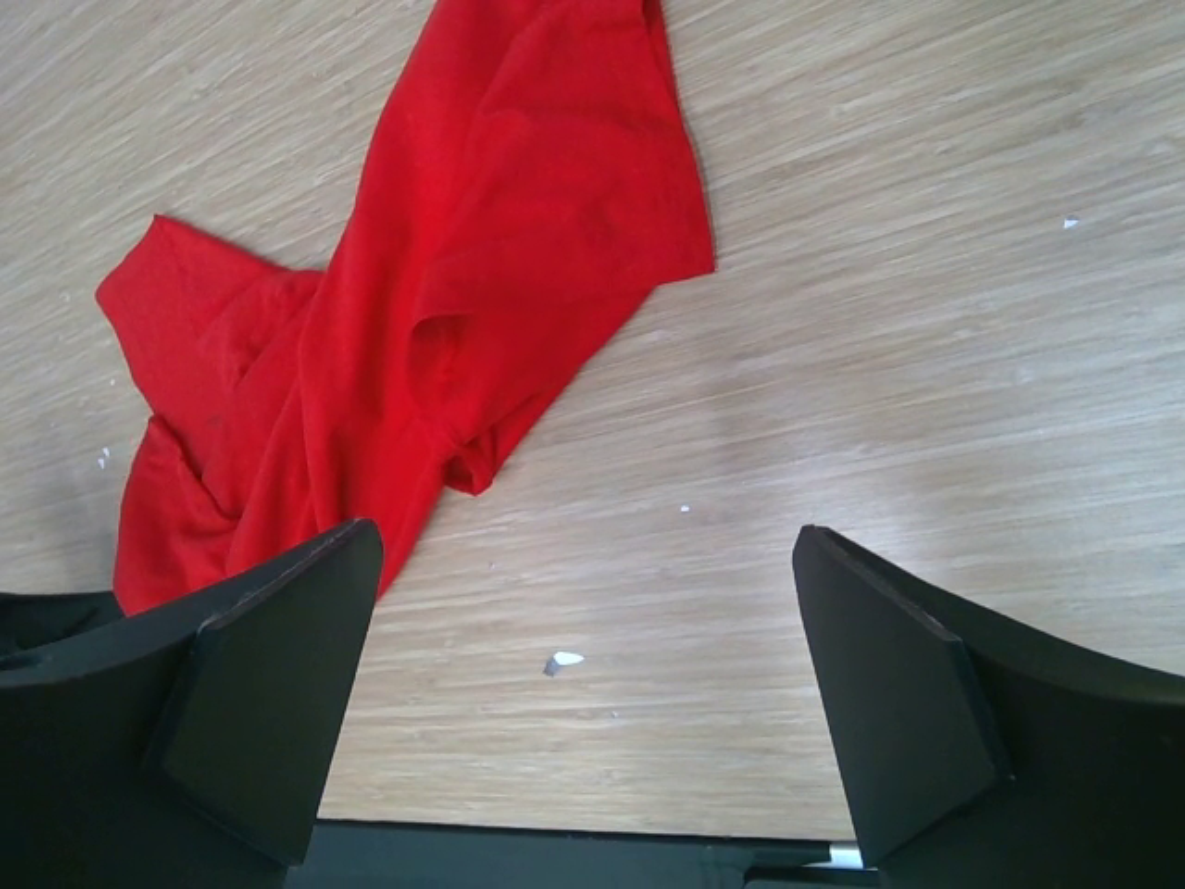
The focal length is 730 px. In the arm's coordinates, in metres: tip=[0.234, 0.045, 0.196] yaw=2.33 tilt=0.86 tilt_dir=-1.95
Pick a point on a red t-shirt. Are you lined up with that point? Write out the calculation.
Red t-shirt: at (528, 204)
Spot straight below the gripper: (773, 443)
Error right in the image ≈ -0.102 m
Error up in the image ≈ 0.103 m
Image right, in the arm's axes = (cos(yaw), sin(yaw)) = (cos(2.33), sin(2.33)) = (-0.688, 0.725)
Image up, in the arm's axes = (-sin(yaw), cos(yaw)) = (-0.725, -0.688)
Move = error right * image right + error up * image up = -0.102 * (-0.688, 0.725) + 0.103 * (-0.725, -0.688) = (-0.004, -0.145) m
Target = tip + move = (0.234, 0.045) + (-0.004, -0.145) = (0.230, -0.100) m
Distance to move = sqrt((-0.004)^2 + (-0.145)^2) = 0.145 m
Lined up (within 0.02 m)? 0.145 >= 0.02, so no
